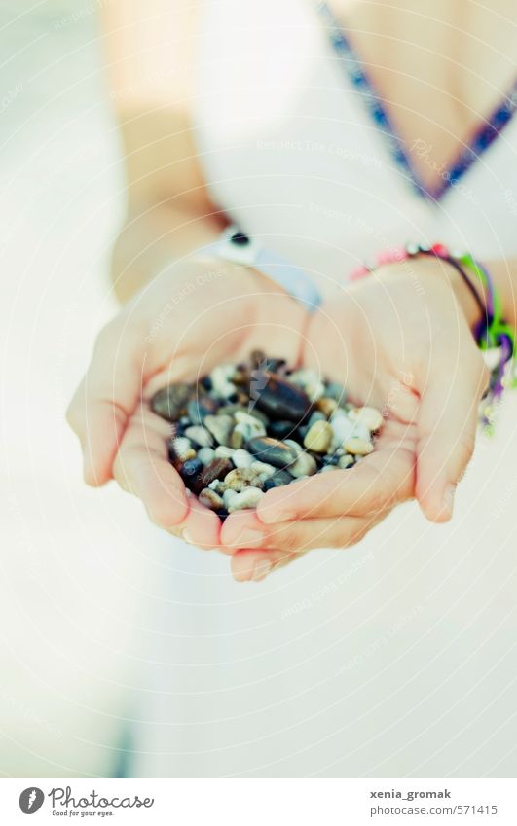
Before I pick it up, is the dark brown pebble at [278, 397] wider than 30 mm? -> No.
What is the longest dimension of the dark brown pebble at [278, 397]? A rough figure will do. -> About 29 mm.
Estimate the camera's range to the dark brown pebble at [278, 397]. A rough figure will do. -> About 565 mm.
